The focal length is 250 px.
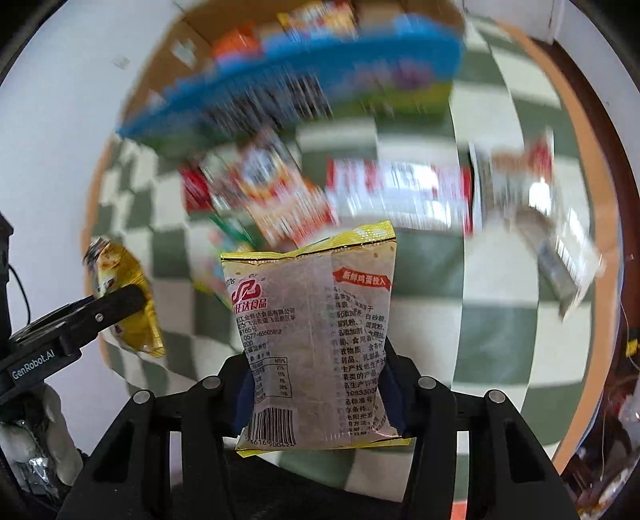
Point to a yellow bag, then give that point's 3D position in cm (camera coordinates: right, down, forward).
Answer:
(312,344), at (-0.2, 2.8, 9.1)

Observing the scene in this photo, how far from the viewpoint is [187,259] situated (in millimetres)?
284

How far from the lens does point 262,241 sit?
0.247 m

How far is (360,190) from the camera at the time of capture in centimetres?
21.6

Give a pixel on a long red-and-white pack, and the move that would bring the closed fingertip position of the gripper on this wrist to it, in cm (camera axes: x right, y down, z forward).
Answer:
(400, 196), offset (7.1, -10.1, 7.5)

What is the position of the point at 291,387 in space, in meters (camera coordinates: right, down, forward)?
(-0.011, 0.048, 0.092)

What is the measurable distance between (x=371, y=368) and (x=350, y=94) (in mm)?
197

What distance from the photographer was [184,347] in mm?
288

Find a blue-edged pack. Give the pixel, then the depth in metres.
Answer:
[300,80], 0.147 metres

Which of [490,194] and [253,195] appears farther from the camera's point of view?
[253,195]

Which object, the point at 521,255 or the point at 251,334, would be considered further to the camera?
the point at 521,255

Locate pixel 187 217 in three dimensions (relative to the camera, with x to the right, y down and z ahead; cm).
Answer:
(-16.9, -6.8, 28.1)

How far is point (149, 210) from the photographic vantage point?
0.303 meters

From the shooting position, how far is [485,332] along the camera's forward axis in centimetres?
17.2

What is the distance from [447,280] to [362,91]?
0.174m

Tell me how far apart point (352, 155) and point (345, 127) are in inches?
1.32

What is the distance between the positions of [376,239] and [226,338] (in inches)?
9.15

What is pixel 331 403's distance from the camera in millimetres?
90

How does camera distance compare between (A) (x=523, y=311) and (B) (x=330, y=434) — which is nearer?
(B) (x=330, y=434)

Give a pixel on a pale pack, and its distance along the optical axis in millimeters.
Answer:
(520, 192), 137 millimeters

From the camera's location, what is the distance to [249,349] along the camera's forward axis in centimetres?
9.2
